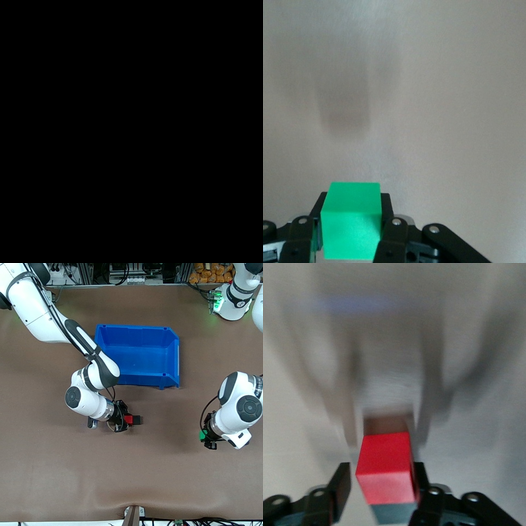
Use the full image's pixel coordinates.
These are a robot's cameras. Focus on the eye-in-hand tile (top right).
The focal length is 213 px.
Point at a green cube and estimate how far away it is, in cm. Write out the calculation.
Location: (352, 226)
Opposite edges: (321, 220), (381, 220)
Apparent size = 381 - 321 = 60 px
Actual size ≈ 3.2 cm
Depth = focal length · actual size / apparent size = 213 · 3.2 / 60 = 11.4 cm
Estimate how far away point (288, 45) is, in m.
0.213
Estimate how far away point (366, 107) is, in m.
0.229
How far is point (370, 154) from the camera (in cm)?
24.3
